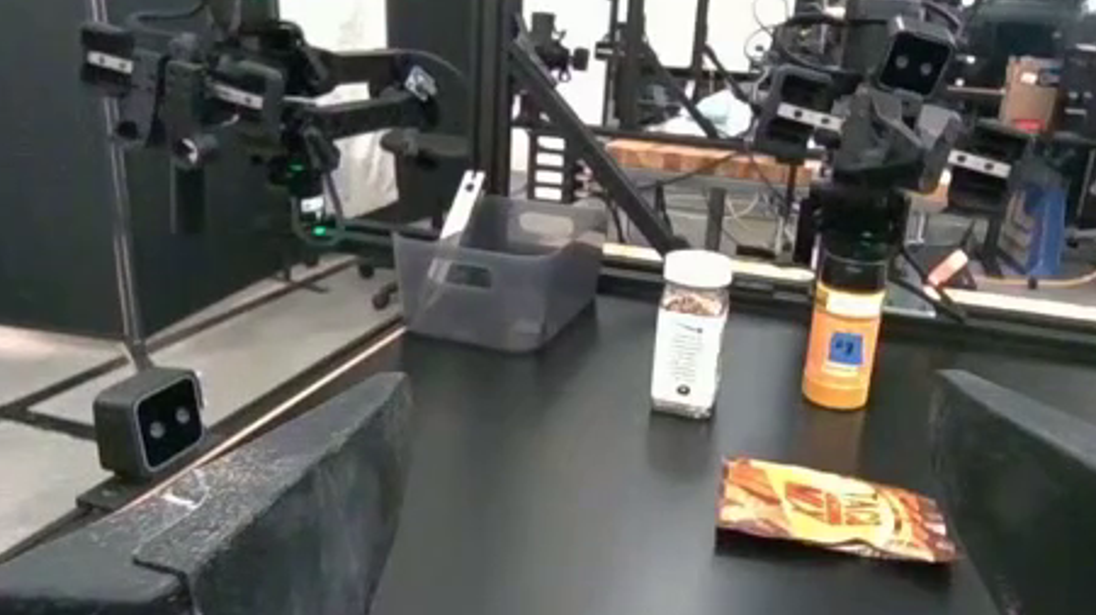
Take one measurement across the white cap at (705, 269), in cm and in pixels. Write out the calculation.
Real size ≈ 4.5 cm
Edge pixels: (664, 269), (732, 269)
Size in pixels = 732 - 664 = 68 px
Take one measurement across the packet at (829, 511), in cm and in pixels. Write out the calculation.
Real size ≈ 11.7 cm
Edge pixels: (722, 490), (946, 535)
Size in pixels = √((946 - 722)² + (535 - 490)²) = 228 px
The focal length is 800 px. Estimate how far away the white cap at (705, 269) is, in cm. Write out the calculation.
Distance = focal length · real size / size in pixels = 800 · 4.5 / 68 = 52.9 cm
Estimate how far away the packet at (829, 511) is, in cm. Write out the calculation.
Distance = focal length · real size / size in pixels = 800 · 11.7 / 228 = 41.1 cm
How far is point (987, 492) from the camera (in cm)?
9.7
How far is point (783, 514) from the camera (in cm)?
41.4
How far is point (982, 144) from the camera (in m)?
0.558
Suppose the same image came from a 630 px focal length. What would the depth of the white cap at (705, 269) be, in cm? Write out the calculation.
Distance = focal length · real size / size in pixels = 630 · 4.5 / 68 = 41.7 cm
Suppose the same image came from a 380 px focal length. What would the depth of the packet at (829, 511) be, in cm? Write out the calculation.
Distance = focal length · real size / size in pixels = 380 · 11.7 / 228 = 19.5 cm
